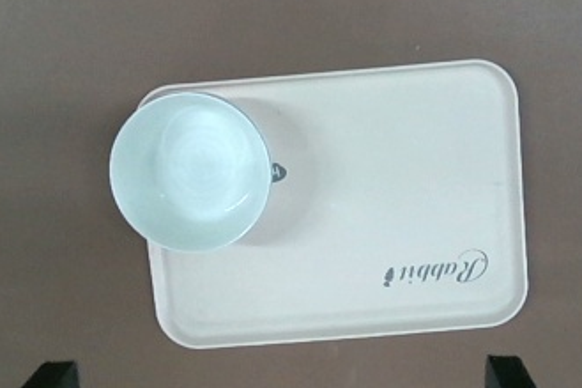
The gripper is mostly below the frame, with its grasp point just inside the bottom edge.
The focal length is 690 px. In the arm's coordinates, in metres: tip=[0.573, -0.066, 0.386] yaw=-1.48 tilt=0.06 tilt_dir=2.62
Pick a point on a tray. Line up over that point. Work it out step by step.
Tray: pixel (388, 232)
Spot straight below the gripper: (332, 124)
Error right in the picture ≈ 0.044 m
Error up in the picture ≈ -0.090 m
Picture right, in the arm's axes = (cos(yaw), sin(yaw)) = (cos(-1.48), sin(-1.48)) = (0.091, -0.996)
Picture up, in the arm's axes = (-sin(yaw), cos(yaw)) = (0.996, 0.091)
Move = error right · picture right + error up · picture up = 0.044 · (0.091, -0.996) + (-0.090) · (0.996, 0.091) = (-0.086, -0.052) m
Goal = tip + move = (0.573, -0.066) + (-0.086, -0.052) = (0.487, -0.118) m
Distance to move = √((-0.086)² + (-0.052)²) = 0.100 m
Lined up to begin with (within 0.02 m)? 0.100 ≥ 0.02, so no
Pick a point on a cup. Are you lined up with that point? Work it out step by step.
Cup: pixel (195, 170)
Spot straight below the gripper: (332, 124)
Error right in the picture ≈ -0.109 m
Error up in the picture ≈ -0.033 m
Picture right, in the arm's axes = (cos(yaw), sin(yaw)) = (cos(-1.48), sin(-1.48)) = (0.091, -0.996)
Picture up, in the arm's axes = (-sin(yaw), cos(yaw)) = (0.996, 0.091)
Move = error right · picture right + error up · picture up = -0.109 · (0.091, -0.996) + (-0.033) · (0.996, 0.091) = (-0.043, 0.106) m
Goal = tip + move = (0.573, -0.066) + (-0.043, 0.106) = (0.530, 0.040) m
Distance to move = √((-0.043)² + 0.106²) = 0.114 m
Lined up (within 0.02 m)? 0.114 ≥ 0.02, so no
